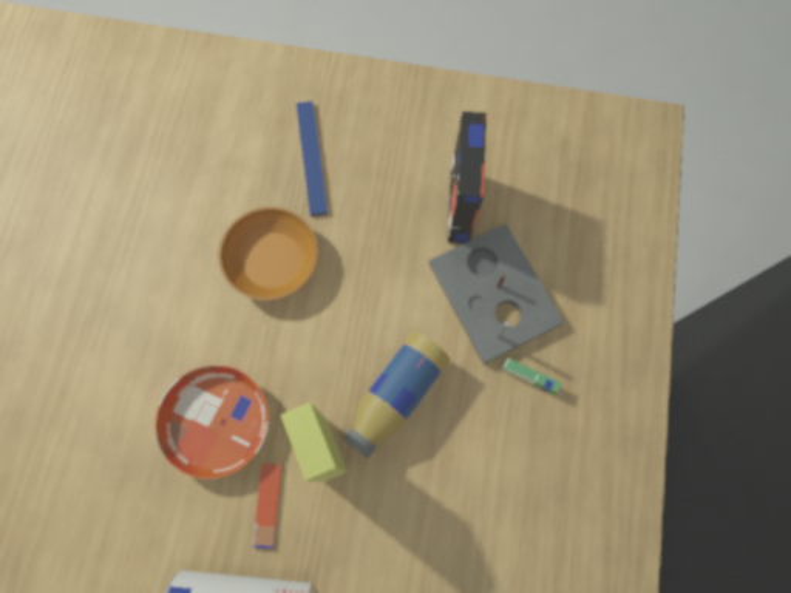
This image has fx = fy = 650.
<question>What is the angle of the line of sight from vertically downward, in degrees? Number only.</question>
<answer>16</answer>
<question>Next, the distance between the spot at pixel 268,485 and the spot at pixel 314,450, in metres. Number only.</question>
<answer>0.139</answer>
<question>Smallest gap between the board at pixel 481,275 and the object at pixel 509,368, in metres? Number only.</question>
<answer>0.007</answer>
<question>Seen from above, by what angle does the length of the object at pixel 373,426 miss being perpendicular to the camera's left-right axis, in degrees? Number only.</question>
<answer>35</answer>
